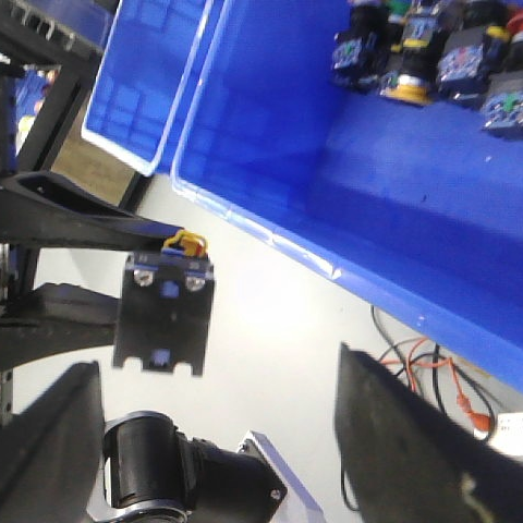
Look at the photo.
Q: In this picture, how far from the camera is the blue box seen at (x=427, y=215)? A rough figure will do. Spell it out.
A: Forty-five centimetres
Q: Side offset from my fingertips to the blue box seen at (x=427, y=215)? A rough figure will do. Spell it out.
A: Right by eighteen centimetres
